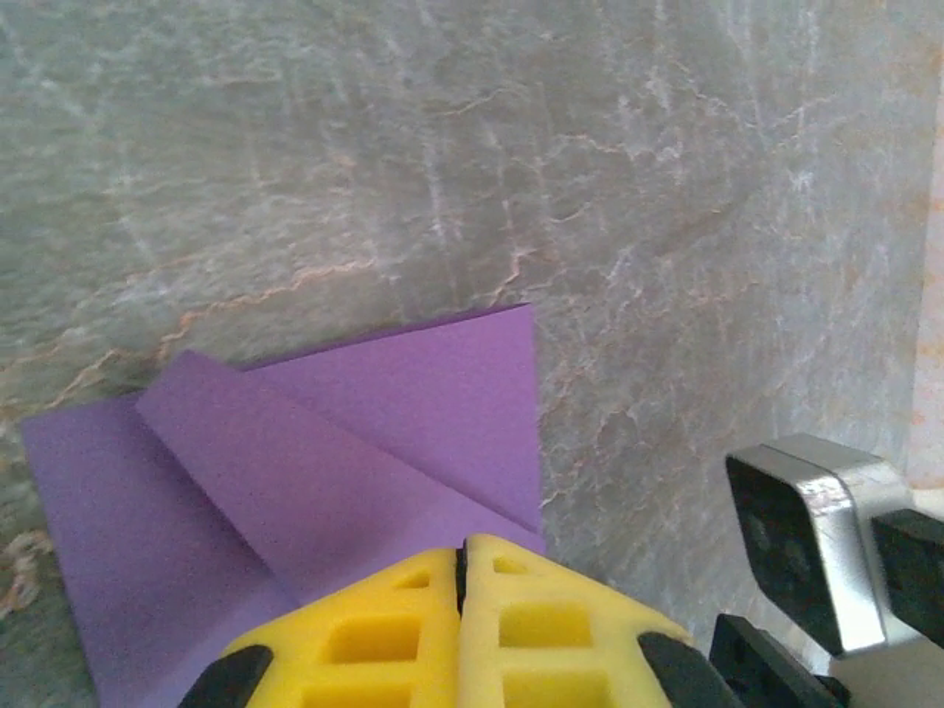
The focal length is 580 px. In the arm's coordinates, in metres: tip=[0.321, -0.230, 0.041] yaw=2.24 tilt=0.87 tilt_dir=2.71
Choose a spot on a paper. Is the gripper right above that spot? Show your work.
Paper: pixel (165, 575)
Going straight down, the gripper lands at: (383, 531)
Offset right in the picture ≈ -0.037 m
Offset up in the picture ≈ 0.002 m
Picture right, in the arm's axes = (cos(yaw), sin(yaw)) = (cos(2.24), sin(2.24)) = (-0.620, 0.784)
Picture up, in the arm's axes = (-sin(yaw), cos(yaw)) = (-0.784, -0.620)
Move = offset right × picture right + offset up × picture up = -0.037 × (-0.620, 0.784) + 0.002 × (-0.784, -0.620) = (0.021, -0.030) m
Goal = tip + move = (0.321, -0.230) + (0.021, -0.030) = (0.342, -0.260) m
Length of the move = √(0.021² + (-0.030)²) = 0.037 m
Lined up (within 0.02 m)? 0.037 ≥ 0.02, so no
